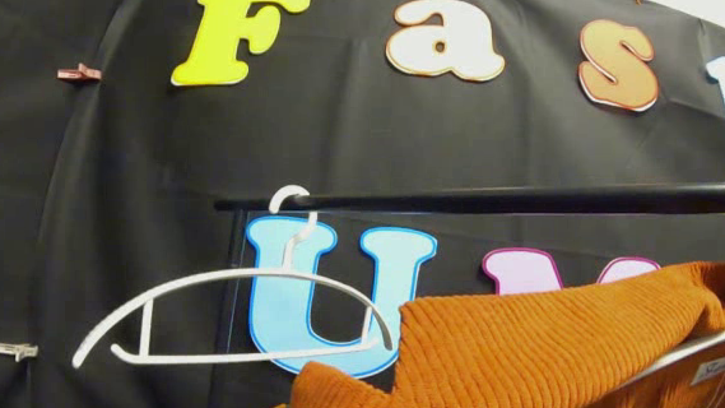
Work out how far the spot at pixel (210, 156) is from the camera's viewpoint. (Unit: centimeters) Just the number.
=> 74.4
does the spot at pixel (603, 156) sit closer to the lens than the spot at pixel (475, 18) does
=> yes
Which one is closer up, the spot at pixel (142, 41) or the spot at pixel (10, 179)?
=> spot at pixel (10, 179)
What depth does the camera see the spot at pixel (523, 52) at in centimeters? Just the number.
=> 72.5
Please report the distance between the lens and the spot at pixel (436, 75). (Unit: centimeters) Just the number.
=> 73.5
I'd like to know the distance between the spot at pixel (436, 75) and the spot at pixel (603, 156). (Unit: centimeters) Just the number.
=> 35.6
